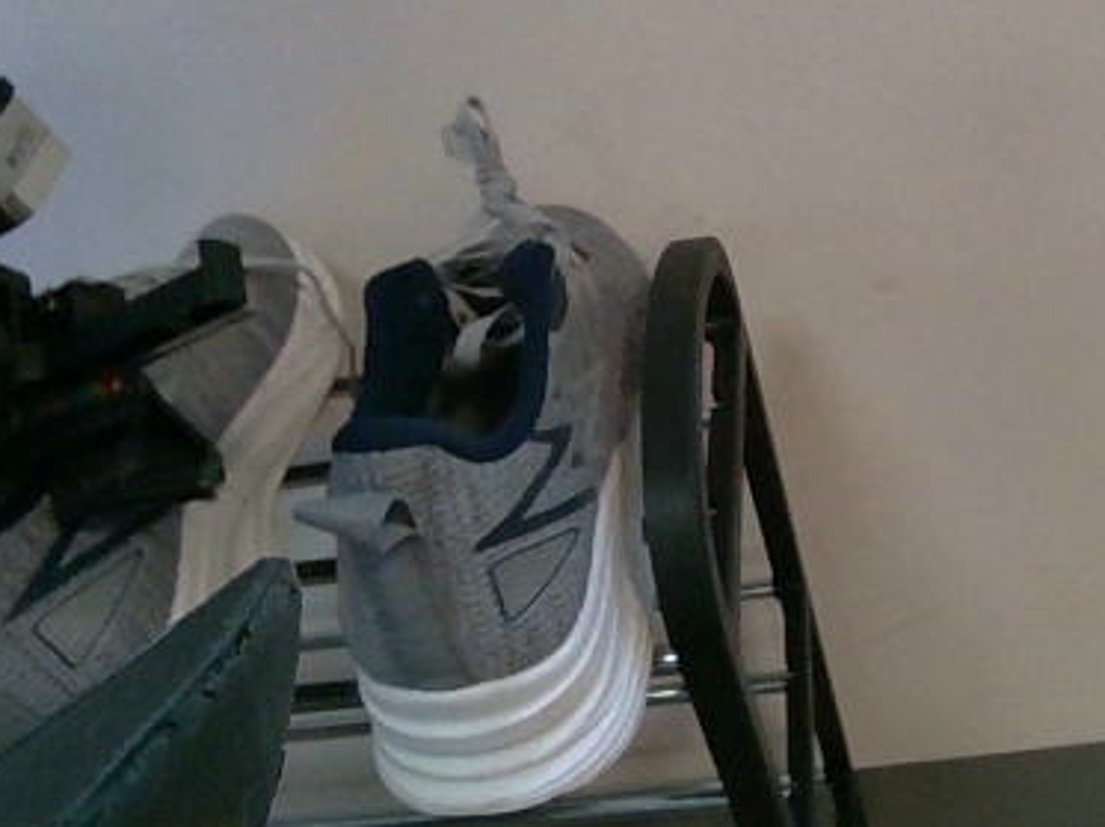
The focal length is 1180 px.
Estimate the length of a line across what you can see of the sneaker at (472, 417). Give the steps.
Real size ≈ 22.4 cm
Edge pixels: (469, 102), (476, 813)
Size in the image = √((476 − 469)² + (813 − 102)²) = 711 px
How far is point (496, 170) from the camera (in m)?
0.399
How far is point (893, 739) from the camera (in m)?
0.753
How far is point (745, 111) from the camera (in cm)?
51.0
